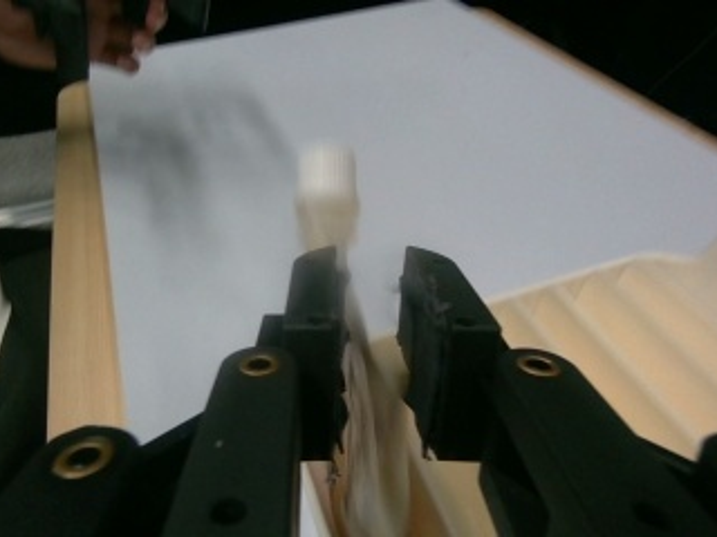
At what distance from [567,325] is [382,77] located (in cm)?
35.8

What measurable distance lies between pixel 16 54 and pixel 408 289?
1.359 ft

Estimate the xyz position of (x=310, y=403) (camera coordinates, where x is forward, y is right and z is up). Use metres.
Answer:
(0.077, -0.008, -0.022)

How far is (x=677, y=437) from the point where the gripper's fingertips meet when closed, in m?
0.222

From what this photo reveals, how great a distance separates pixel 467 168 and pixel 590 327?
0.584ft

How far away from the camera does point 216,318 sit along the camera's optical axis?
0.305m

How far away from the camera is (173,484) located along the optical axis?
62 millimetres

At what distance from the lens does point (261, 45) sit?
1.967 ft

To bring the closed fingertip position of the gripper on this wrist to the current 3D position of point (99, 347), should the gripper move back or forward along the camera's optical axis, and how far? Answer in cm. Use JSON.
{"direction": "forward", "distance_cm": 18.1}

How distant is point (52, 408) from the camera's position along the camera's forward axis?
26.4cm

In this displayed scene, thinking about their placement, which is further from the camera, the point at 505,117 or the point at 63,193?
the point at 505,117

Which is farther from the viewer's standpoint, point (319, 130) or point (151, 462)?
point (319, 130)

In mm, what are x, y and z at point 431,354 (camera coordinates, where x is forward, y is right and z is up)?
(82, 12, -14)

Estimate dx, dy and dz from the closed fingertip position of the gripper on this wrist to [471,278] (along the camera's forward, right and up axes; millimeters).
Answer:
(218, 74, 0)

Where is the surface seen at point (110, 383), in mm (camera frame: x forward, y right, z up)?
(276, -146, -68)

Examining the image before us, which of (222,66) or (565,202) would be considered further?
(222,66)

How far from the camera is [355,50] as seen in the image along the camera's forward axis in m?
0.589

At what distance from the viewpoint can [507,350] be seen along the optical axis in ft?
0.254

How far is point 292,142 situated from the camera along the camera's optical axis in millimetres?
448

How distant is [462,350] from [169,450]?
0.147ft

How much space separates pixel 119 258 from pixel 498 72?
437 mm

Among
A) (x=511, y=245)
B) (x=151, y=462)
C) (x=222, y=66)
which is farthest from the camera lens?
(x=222, y=66)

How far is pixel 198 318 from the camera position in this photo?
1.001ft

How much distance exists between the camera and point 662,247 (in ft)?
1.166

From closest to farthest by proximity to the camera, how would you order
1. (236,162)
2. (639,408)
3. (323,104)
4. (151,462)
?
(151,462) → (639,408) → (236,162) → (323,104)

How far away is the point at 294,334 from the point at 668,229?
14.81 inches

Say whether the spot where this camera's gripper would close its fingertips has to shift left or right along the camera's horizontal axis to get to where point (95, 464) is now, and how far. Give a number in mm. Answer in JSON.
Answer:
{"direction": "left", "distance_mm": 30}
